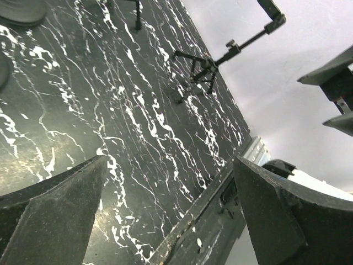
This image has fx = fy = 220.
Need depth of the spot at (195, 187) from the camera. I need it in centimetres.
approx. 49.6 centimetres
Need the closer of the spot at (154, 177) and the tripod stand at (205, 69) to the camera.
the spot at (154, 177)
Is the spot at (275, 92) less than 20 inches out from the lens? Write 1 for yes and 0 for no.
0
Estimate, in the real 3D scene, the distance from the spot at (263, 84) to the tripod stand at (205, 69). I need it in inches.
approx. 11.5 inches
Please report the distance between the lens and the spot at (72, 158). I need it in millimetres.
approx. 327 millimetres
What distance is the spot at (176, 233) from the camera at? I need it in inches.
approx. 16.5 inches
